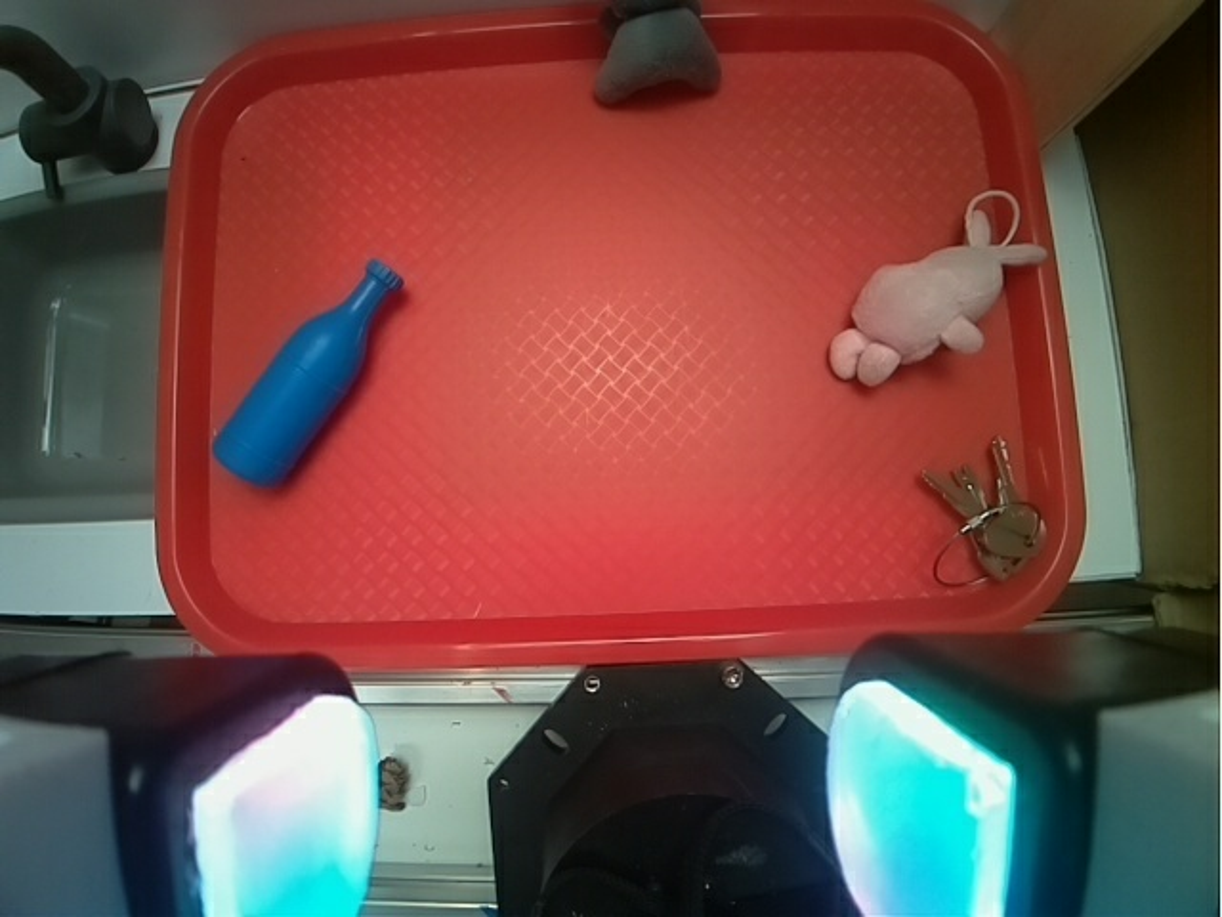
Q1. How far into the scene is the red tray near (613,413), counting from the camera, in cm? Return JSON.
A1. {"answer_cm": 28.7}

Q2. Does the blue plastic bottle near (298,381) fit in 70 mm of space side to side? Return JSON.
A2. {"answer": true}

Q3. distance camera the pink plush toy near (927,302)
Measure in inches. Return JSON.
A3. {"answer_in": 10.1}

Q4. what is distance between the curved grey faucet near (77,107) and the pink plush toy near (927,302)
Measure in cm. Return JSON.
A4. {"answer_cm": 42.6}

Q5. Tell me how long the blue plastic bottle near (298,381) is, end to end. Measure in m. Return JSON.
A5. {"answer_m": 0.114}

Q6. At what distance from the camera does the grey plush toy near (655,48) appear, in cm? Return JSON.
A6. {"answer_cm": 28.2}

